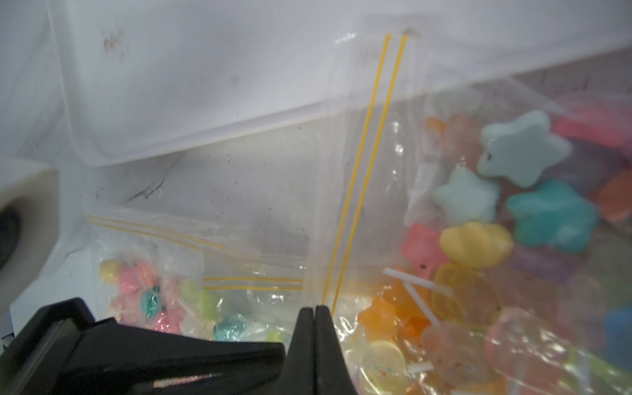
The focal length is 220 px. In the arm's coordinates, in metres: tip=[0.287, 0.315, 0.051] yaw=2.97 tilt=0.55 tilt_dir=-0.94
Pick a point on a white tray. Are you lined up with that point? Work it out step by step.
White tray: pixel (181, 74)
Spot straight below the gripper: (333, 290)
Error right in the picture ≈ -0.111 m
Error up in the picture ≈ 0.121 m
Picture right, in the arm's axes = (cos(yaw), sin(yaw)) = (cos(2.97), sin(2.97)) = (-0.985, 0.171)
Picture up, in the arm's axes = (-sin(yaw), cos(yaw)) = (-0.171, -0.985)
Move = error right * picture right + error up * picture up = -0.111 * (-0.985, 0.171) + 0.121 * (-0.171, -0.985) = (0.089, -0.138) m
Target = tip + move = (0.287, 0.315) + (0.089, -0.138) = (0.376, 0.177) m
Distance to move = sqrt(0.089^2 + (-0.138)^2) = 0.164 m
Lined up (within 0.02 m)? 0.164 >= 0.02, so no
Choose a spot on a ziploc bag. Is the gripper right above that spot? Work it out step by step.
Ziploc bag: pixel (470, 276)
Spot straight below the gripper: (333, 290)
Error right in the picture ≈ 0.058 m
Error up in the picture ≈ 0.022 m
Picture right, in the arm's axes = (cos(yaw), sin(yaw)) = (cos(2.97), sin(2.97)) = (-0.985, 0.171)
Picture up, in the arm's axes = (-sin(yaw), cos(yaw)) = (-0.171, -0.985)
Move = error right * picture right + error up * picture up = 0.058 * (-0.985, 0.171) + 0.022 * (-0.171, -0.985) = (-0.061, -0.012) m
Target = tip + move = (0.287, 0.315) + (-0.061, -0.012) = (0.226, 0.303) m
Distance to move = sqrt((-0.061)^2 + (-0.012)^2) = 0.062 m
Lined up (within 0.02 m)? 0.062 >= 0.02, so no
